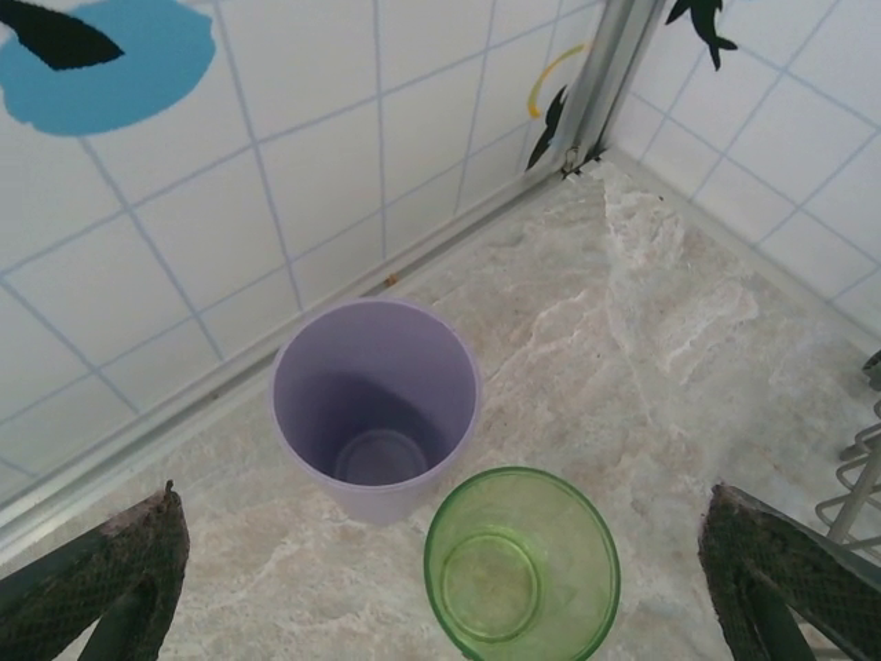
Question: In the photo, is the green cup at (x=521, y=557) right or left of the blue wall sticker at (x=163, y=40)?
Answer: right

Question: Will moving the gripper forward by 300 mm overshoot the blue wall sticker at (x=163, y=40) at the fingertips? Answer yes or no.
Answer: yes

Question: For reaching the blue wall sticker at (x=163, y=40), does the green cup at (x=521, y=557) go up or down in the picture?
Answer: up

